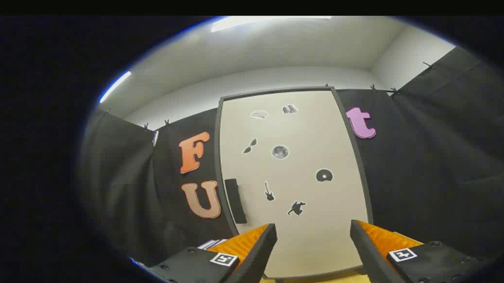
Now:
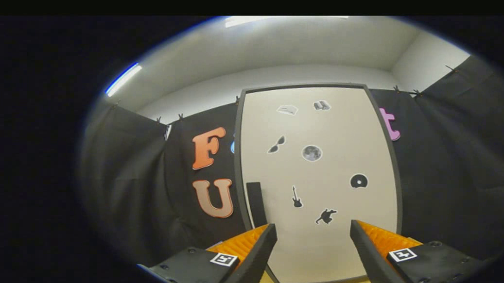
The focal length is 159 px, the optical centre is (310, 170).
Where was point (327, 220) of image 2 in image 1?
[298, 211]
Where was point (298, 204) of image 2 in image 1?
[271, 197]
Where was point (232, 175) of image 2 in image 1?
[215, 176]
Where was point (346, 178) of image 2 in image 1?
[312, 173]
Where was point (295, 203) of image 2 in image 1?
[267, 197]
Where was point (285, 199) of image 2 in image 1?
[260, 195]
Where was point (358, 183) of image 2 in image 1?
[324, 177]
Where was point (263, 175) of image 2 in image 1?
[239, 174]
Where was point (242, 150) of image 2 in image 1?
[221, 152]
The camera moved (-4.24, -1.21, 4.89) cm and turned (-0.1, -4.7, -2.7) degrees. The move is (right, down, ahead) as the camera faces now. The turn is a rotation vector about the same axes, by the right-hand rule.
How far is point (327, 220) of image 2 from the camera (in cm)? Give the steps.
Same point in image 1: (298, 211)
Lens distortion: too large to triangulate
Estimated depth ≈ 33.9 cm
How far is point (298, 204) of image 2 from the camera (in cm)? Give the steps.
Same point in image 1: (271, 197)
Lens distortion: too large to triangulate
Estimated depth ≈ 33.8 cm
